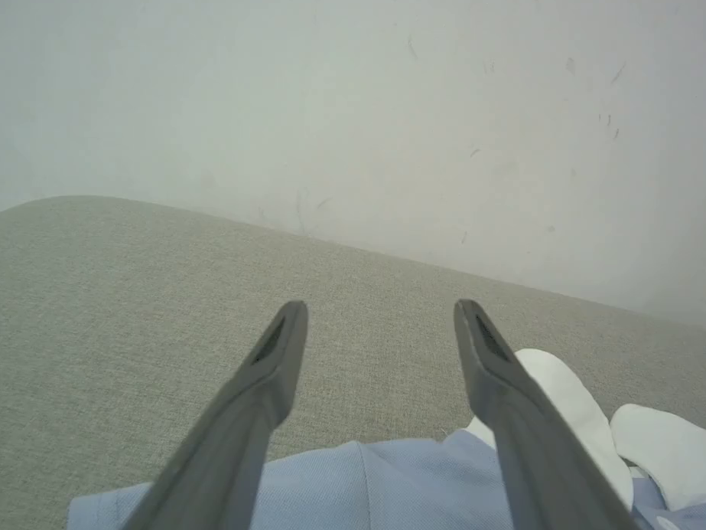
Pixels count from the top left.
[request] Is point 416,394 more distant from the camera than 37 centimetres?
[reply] No.
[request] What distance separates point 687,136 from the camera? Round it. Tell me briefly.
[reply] From the viewpoint of this photo, point 687,136 is 45 centimetres away.
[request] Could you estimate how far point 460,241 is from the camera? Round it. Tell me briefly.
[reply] The depth of point 460,241 is 59 centimetres.
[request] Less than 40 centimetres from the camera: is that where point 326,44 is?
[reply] No.
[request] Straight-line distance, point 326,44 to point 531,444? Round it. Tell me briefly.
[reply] The distance separating point 326,44 and point 531,444 is roughly 52 centimetres.
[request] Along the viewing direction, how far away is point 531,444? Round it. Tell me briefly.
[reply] Point 531,444 appears at a camera distance of 6 centimetres.
